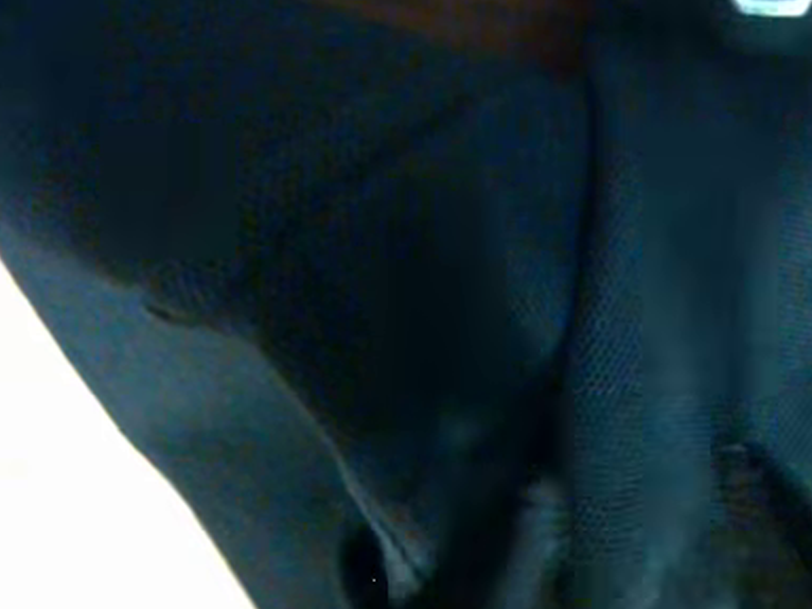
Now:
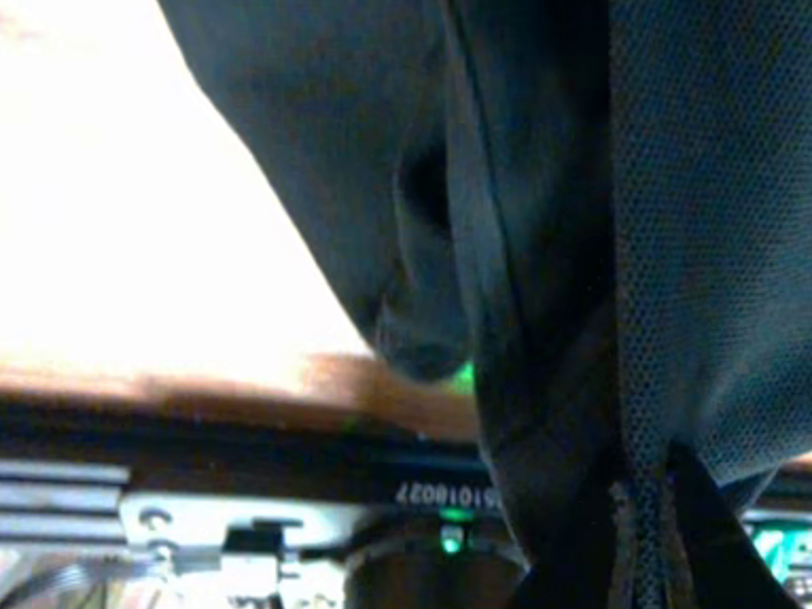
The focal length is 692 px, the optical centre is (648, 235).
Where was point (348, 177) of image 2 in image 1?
[283, 549]
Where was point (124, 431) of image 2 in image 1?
out of view
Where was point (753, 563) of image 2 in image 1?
on the gripper
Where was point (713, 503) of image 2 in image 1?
on the gripper
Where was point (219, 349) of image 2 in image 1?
out of view
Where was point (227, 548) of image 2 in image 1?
out of view
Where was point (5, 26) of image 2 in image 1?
out of view
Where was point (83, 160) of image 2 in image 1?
[15, 557]
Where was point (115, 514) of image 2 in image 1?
out of view
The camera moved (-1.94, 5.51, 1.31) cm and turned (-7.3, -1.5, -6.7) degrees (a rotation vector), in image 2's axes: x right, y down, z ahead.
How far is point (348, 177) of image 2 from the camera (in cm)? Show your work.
In image 1: (283, 549)
Lens distortion: small
Without the rotation = (283, 549) rotated by (7.3, 1.5, 6.7) degrees = (294, 404)
Disparity in y = 404 - 177 = 227 px
Pixels from centre = 404 - 235 = 169 px
Depth = (focal length × move down - pixels from centre × move ahead) / disparity = (692 × 5.51 - 169 × 1.31) / 227 = (3812.92 - 221.39) / 227 = 3591.53 / 227 = 15.8 cm
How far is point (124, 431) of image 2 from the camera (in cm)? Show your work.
In image 1: out of view, so can't triangulate
Estimated depth ≈ 21.7 cm
